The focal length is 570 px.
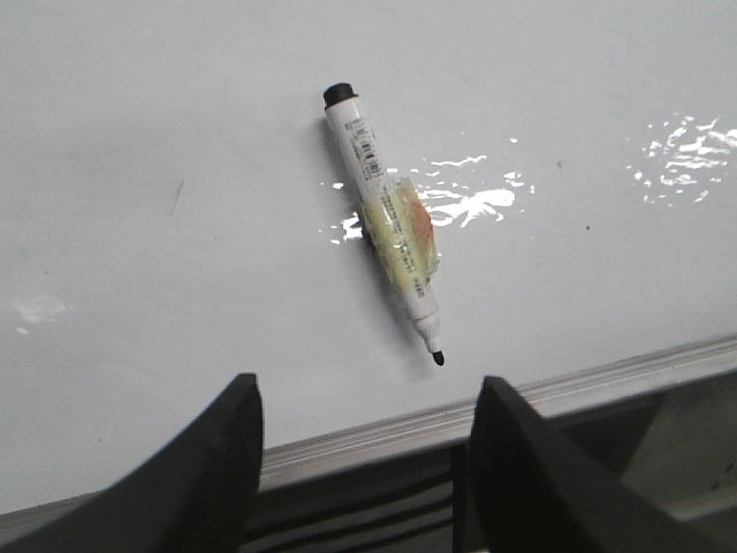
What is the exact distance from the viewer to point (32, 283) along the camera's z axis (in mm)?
254

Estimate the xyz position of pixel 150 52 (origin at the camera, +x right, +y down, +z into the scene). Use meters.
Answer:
(-0.095, -0.087, 0.249)

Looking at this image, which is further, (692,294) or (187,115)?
(692,294)

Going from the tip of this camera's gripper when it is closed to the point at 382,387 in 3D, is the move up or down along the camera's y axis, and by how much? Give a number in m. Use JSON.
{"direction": "down", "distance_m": 0.032}

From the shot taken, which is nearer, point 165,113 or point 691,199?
point 165,113

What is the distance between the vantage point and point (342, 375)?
10.74 inches

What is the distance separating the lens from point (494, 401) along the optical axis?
10.1 cm

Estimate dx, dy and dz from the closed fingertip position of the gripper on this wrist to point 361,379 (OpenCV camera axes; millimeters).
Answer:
(-4, 28, 157)

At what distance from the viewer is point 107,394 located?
0.859 ft

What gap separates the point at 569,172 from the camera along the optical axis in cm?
27.5

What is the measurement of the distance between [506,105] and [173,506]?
0.787 feet

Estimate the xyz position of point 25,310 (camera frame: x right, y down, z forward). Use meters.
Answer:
(-0.152, 0.025, 0.255)

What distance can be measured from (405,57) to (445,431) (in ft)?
0.581

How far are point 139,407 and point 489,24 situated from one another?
23.9 centimetres

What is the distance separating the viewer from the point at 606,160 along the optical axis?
276mm

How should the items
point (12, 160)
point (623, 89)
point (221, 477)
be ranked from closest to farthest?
point (221, 477)
point (12, 160)
point (623, 89)

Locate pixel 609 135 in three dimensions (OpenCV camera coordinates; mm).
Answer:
(116, -57, 275)

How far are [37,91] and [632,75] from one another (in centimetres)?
26.9

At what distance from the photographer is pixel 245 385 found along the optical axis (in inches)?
4.09

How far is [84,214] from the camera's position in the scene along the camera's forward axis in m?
0.253

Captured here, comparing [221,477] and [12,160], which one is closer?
[221,477]

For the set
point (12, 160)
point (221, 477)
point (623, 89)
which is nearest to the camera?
point (221, 477)

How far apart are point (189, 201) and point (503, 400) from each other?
0.640 feet

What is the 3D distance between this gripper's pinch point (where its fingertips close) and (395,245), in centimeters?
13.5

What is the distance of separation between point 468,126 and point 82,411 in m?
0.221

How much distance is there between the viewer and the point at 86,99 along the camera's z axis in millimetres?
248

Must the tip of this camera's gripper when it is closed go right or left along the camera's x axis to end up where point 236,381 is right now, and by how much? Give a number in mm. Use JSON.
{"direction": "left", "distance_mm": 24}
